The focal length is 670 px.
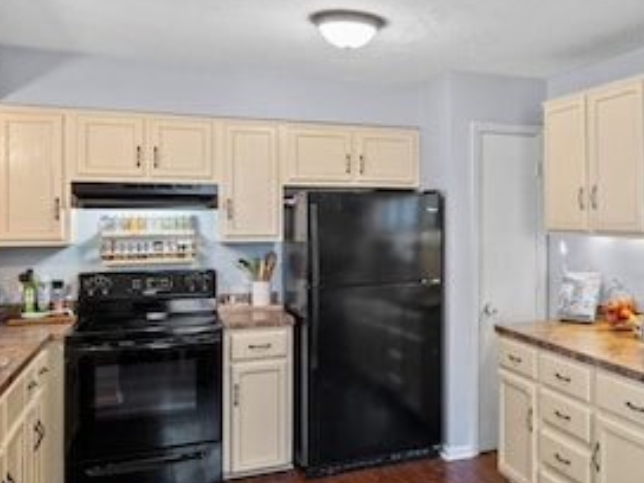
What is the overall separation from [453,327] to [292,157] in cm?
151

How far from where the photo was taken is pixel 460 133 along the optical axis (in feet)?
13.9

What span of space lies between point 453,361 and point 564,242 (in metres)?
1.08

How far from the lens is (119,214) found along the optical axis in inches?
179

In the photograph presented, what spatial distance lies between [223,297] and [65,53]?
67.3 inches

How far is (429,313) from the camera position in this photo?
4.23m

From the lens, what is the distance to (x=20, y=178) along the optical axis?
4.25 metres

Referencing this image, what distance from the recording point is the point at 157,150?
4368 millimetres

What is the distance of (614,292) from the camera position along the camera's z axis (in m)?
3.72

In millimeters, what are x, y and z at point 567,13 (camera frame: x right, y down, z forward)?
(1132, -1068, 2912)

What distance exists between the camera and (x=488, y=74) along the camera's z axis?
425 cm

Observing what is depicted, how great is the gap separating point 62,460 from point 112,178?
1.55m

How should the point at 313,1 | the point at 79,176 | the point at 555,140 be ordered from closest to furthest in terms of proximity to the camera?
the point at 313,1, the point at 555,140, the point at 79,176

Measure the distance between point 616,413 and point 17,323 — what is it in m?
3.33

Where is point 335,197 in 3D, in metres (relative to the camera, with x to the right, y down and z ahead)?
(0.11, -0.26, 4.06)

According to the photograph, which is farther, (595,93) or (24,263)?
(24,263)

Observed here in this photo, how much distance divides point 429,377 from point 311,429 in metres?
0.78

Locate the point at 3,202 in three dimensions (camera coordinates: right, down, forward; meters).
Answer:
(-1.66, -0.22, 4.23)

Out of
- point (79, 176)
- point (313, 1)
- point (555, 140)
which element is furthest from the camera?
point (79, 176)

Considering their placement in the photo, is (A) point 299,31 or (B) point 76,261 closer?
(A) point 299,31

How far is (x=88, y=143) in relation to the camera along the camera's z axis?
14.1ft

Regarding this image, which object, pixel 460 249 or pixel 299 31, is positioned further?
pixel 460 249

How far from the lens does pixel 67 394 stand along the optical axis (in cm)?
395
